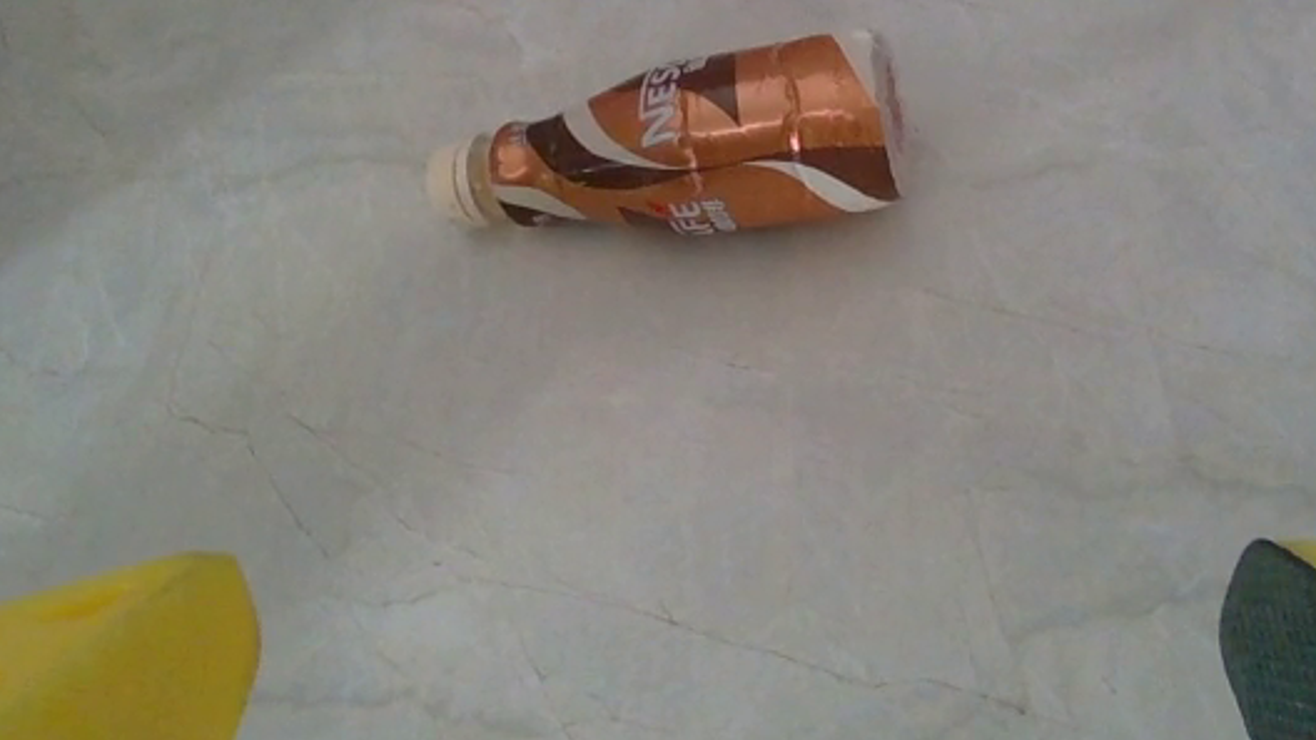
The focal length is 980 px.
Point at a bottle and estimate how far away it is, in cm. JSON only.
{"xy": [781, 133], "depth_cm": 29.3}
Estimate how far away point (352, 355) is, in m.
0.34
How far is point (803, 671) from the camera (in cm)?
26.4
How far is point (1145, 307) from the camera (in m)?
0.30
